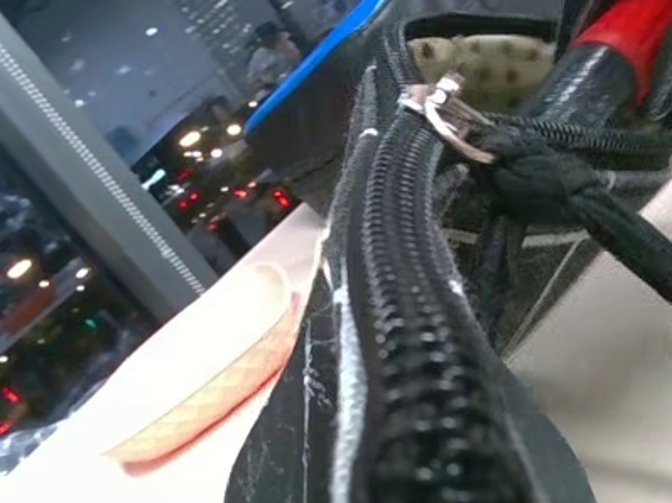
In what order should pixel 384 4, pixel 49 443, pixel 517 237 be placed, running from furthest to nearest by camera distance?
pixel 49 443
pixel 384 4
pixel 517 237

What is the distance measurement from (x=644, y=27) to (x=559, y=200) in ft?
0.141

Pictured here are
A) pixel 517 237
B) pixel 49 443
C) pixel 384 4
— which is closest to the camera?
pixel 517 237

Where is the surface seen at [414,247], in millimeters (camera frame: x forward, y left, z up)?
(66, -8, 0)

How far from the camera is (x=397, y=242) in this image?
0.066 m

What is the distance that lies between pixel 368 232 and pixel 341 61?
0.328 meters

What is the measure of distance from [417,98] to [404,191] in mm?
22

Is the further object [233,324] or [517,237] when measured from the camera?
[233,324]

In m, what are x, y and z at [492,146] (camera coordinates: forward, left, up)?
(0.092, -0.021, 0.014)

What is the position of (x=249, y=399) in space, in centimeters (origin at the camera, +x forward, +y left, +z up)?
(36.0, 4.8, -8.1)

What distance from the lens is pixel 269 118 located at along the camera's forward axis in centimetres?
46.1

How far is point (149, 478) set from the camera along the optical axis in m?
0.354

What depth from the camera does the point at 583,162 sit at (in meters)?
0.095

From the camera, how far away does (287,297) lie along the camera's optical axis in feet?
1.246

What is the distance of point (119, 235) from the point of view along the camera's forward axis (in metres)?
0.831

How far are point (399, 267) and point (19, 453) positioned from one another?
80.6 centimetres

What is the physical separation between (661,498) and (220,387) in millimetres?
237

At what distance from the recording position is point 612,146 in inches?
4.23

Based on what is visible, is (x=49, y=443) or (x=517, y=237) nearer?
(x=517, y=237)

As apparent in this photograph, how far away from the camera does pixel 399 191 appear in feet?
0.237

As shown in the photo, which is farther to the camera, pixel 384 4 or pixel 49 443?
pixel 49 443

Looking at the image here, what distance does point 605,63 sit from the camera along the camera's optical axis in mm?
112
